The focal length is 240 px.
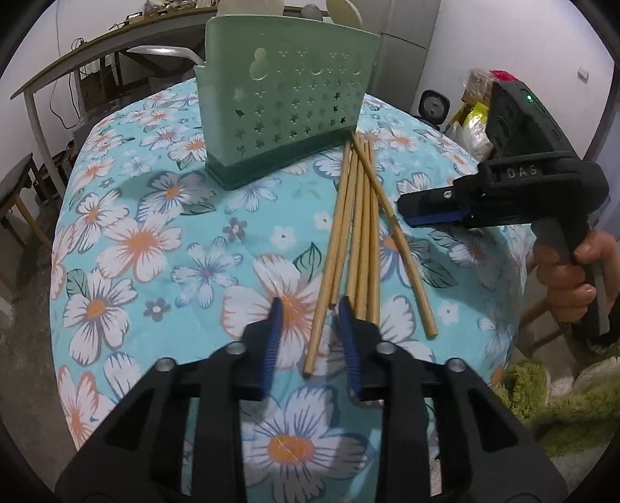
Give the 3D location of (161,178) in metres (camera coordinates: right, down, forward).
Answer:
(-0.139, -0.062, 0.182)

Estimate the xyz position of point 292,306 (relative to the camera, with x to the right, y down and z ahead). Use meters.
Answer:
(-0.010, 0.033, 0.128)

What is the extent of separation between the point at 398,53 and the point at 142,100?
1.98m

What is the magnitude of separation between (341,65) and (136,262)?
0.24 metres

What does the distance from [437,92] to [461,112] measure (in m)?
0.25

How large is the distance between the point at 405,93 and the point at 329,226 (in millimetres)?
2312

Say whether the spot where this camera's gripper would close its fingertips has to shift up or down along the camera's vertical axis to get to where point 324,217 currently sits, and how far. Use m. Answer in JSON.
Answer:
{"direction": "up", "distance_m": 0.056}

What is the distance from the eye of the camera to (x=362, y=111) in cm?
33.0

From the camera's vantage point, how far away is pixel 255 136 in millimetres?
174

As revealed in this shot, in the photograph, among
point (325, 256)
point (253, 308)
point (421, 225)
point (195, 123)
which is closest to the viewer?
point (253, 308)

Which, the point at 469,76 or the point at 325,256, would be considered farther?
the point at 469,76

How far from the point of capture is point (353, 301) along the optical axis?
0.13 meters

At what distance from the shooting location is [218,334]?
111 mm

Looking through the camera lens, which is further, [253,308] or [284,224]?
[284,224]

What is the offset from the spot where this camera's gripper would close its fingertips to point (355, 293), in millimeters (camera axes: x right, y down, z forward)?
(26, -7, 5)

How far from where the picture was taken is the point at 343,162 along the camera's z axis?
222 millimetres

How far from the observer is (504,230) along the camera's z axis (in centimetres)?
20.7

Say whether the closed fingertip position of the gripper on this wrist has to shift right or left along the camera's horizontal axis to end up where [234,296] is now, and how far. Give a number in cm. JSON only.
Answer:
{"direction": "left", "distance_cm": 4.3}

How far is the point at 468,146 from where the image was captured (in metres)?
1.05

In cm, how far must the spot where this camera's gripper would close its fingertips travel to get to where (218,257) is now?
6.5

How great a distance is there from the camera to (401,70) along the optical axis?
5.019 ft

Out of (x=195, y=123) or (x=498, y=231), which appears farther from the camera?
(x=195, y=123)

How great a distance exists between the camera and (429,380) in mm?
65

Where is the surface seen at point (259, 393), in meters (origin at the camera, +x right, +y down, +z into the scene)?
(-0.017, 0.048, 0.065)

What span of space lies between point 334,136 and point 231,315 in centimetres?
21.4

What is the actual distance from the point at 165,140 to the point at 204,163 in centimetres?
9.0

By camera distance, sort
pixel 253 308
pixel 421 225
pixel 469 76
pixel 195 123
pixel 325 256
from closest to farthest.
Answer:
1. pixel 253 308
2. pixel 325 256
3. pixel 421 225
4. pixel 195 123
5. pixel 469 76
